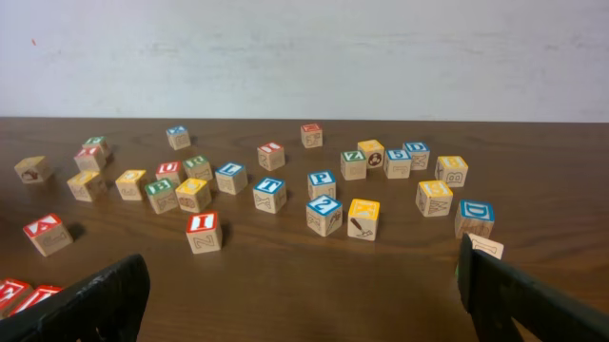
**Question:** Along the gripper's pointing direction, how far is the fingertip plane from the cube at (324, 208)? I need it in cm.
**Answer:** Approx. 21 cm

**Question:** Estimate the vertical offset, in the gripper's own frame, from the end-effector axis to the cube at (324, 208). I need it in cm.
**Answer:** 11 cm down

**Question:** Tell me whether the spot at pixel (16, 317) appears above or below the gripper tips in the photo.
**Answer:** Below

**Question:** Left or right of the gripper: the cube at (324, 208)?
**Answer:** Right

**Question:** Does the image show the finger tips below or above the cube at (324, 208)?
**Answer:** Below

